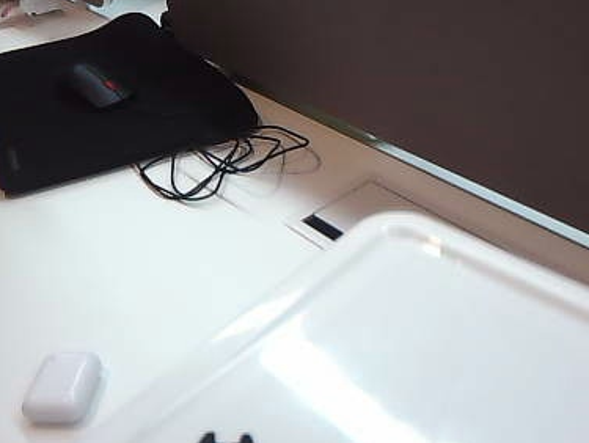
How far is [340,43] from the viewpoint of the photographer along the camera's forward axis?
2.346ft

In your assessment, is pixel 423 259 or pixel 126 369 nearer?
pixel 423 259

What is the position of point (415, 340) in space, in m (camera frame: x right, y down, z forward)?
(0.034, 0.033, 0.204)

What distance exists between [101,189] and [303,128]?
0.776 ft

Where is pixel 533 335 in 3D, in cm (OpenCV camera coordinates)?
(6.7, 3.2, 20.2)

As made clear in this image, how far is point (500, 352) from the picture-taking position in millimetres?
198

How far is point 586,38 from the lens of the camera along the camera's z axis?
0.508 metres

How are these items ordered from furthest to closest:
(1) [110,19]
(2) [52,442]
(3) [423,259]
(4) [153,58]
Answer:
1. (1) [110,19]
2. (4) [153,58]
3. (2) [52,442]
4. (3) [423,259]

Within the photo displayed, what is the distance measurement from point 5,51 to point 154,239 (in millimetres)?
498

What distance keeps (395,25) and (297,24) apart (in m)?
0.143

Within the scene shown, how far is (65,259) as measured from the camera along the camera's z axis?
64.6 cm

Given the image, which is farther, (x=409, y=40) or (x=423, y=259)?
(x=409, y=40)

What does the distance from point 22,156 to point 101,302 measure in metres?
0.245

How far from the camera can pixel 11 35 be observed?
1.102 m

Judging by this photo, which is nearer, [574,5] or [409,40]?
[574,5]

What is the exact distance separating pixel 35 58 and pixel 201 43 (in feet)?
0.757

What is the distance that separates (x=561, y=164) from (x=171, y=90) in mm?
472

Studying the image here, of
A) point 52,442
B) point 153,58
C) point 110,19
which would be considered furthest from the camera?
point 110,19

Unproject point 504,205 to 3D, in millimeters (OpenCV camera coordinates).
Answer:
(195, -15, 663)

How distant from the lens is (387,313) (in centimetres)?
21.2

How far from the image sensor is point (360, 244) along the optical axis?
235 mm

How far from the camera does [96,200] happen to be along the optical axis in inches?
28.44

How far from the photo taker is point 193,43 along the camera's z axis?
0.943m
